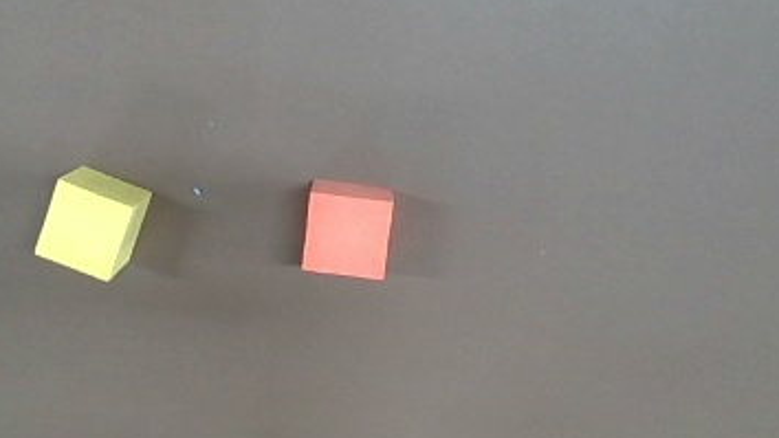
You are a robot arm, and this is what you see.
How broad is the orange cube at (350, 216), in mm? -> 60 mm
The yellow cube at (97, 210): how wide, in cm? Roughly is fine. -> 7 cm
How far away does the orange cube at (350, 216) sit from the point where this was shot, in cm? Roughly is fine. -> 62 cm
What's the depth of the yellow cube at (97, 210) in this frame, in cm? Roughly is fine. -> 63 cm
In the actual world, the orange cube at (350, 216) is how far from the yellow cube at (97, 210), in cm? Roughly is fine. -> 19 cm
